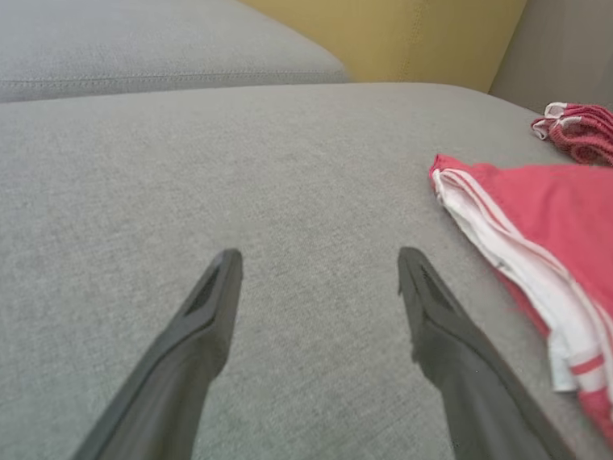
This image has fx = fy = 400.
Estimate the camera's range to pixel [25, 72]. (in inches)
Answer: Approximately 17.2 inches
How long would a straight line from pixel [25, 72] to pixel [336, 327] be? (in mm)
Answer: Approximately 479 millimeters
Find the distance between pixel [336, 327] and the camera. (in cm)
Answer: Approximately 15.6 centimeters
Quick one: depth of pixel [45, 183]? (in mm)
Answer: Approximately 195 millimeters
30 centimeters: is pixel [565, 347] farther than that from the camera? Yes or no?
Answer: No
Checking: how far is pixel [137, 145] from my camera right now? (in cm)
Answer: Approximately 23.8 centimeters
